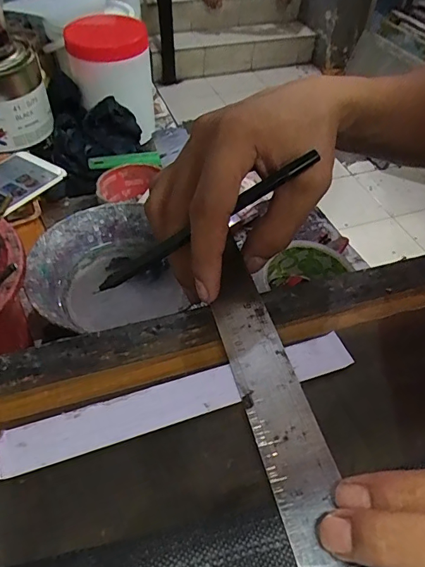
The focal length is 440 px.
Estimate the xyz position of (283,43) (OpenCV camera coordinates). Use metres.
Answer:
(0.387, -1.301, 2.413)

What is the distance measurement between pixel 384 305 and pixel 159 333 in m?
0.12

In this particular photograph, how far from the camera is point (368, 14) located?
88.88 inches

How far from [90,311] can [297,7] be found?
8.225ft

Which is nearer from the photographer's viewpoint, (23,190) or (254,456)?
(254,456)

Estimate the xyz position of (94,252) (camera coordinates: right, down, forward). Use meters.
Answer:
(-0.116, -0.030, 0.435)

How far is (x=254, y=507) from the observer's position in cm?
17.0

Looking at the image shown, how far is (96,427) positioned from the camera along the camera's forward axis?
0.623 ft

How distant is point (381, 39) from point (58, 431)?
2.05 meters

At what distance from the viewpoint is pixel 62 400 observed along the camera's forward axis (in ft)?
0.65

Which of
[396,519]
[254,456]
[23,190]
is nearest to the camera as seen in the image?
[396,519]

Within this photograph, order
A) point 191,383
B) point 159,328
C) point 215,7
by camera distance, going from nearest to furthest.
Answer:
point 191,383
point 159,328
point 215,7

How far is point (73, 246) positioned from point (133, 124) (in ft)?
0.72

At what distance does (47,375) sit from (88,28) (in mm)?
496

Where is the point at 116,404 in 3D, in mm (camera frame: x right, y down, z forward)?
(-43, 54, 198)

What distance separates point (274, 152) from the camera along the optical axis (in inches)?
9.23

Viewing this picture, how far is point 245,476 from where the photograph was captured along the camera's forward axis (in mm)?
179

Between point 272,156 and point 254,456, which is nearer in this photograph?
point 254,456

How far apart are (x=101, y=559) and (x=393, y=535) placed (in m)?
0.10

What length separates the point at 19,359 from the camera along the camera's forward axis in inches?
8.31

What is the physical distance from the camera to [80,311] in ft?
1.31

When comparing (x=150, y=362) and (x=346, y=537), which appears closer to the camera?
(x=346, y=537)

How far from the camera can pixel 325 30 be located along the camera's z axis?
227.2 centimetres
